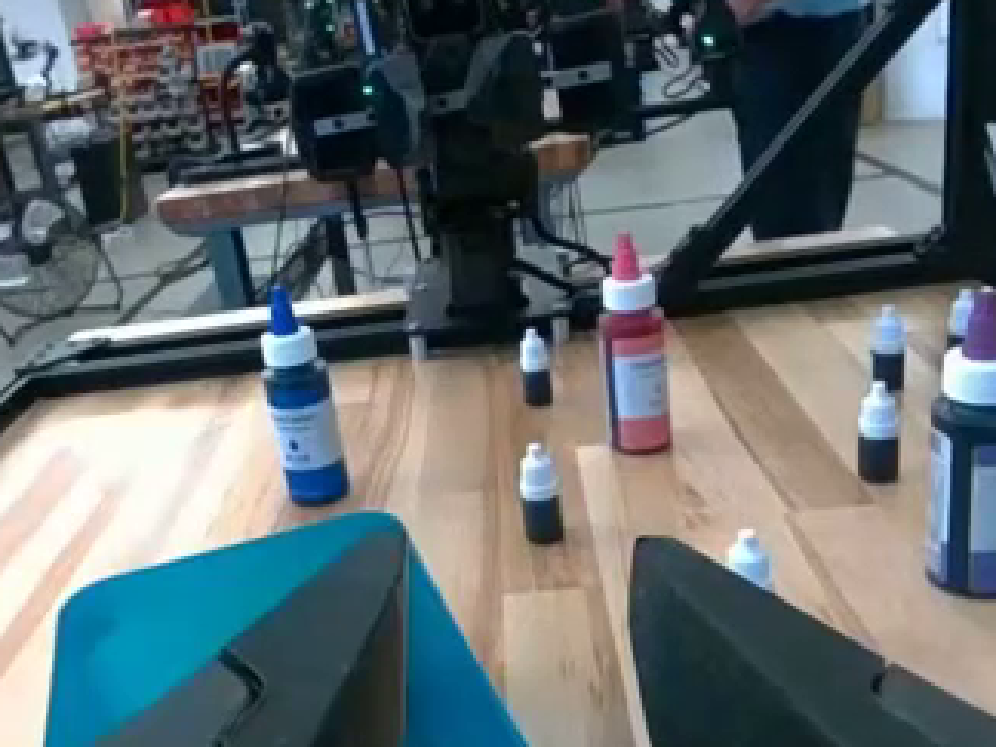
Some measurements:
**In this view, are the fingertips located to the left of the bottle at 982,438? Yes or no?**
yes

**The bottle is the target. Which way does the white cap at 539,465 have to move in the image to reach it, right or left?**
right

